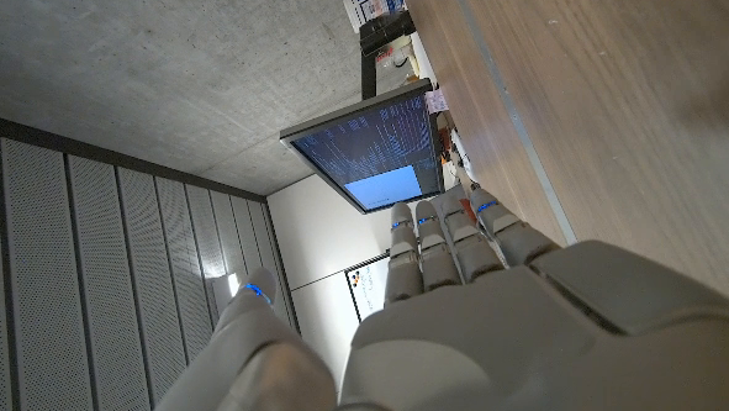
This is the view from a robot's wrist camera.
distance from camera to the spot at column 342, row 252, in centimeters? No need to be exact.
Roughly 233 centimeters.
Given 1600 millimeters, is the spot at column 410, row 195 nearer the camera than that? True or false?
True
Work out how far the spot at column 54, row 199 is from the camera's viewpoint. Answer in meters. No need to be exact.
The depth is 1.21 meters.
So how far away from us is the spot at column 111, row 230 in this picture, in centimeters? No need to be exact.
Maybe 135 centimeters.
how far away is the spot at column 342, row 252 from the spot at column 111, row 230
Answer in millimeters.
Approximately 1433 millimeters.
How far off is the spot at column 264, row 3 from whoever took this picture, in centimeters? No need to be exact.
Roughly 107 centimeters.
